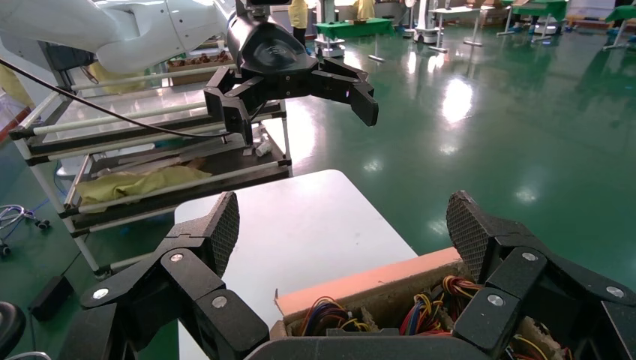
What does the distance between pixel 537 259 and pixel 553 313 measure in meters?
0.016

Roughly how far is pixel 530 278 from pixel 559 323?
0.021m

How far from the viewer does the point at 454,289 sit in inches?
15.24

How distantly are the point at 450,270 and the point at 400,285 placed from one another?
73mm

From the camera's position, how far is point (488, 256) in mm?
113

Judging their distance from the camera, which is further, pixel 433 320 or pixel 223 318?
pixel 433 320

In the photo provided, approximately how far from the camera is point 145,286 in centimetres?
9.4

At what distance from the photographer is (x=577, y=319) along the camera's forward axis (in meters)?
0.089

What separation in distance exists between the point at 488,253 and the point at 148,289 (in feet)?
0.357

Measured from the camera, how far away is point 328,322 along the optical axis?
36.9 cm

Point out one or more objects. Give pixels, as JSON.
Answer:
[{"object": "shelf cart", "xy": [150, 150]}]

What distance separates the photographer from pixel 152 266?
3.85 inches

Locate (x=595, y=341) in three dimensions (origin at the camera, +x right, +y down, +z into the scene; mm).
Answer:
(70, 40, 82)

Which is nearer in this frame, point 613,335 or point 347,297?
point 613,335

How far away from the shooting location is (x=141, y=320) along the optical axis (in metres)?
0.092

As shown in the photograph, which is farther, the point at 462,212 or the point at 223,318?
the point at 462,212

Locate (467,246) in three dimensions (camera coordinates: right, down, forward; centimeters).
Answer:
(5.7, 2.4, 12.7)

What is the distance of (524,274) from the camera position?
0.288ft
